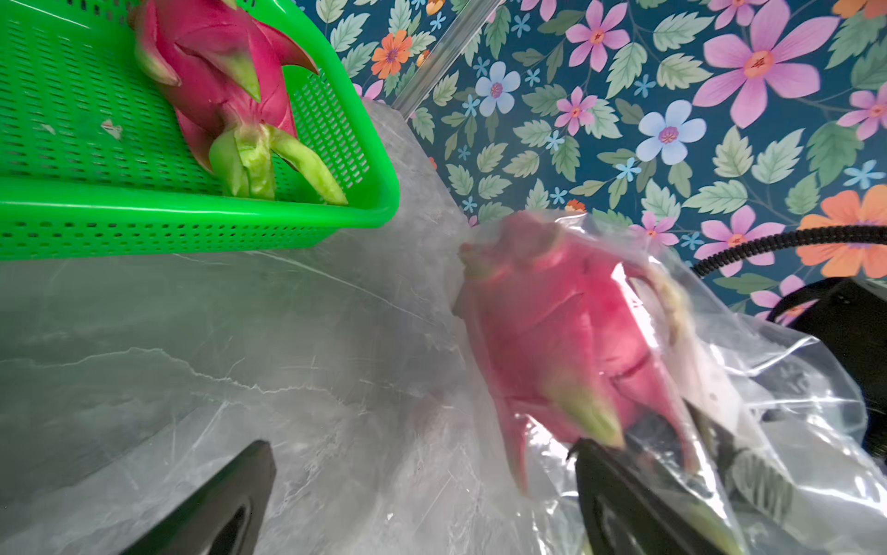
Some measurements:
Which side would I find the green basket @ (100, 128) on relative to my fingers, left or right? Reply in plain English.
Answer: Relative to the gripper, the green basket is on the left.
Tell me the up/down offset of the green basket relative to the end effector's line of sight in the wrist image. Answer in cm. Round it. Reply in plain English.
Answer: In the end effector frame, the vertical misalignment between the approach axis and the green basket is 8 centimetres up.
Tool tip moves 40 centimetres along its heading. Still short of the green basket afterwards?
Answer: no
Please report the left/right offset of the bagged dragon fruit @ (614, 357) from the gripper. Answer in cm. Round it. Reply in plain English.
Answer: With respect to the gripper tips, the lateral displacement of the bagged dragon fruit @ (614, 357) is 8 centimetres right.
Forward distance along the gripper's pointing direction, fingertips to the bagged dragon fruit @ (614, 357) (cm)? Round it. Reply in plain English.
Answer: Measured along the approach axis, the fingertips are short of the bagged dragon fruit @ (614, 357) by 5 centimetres.
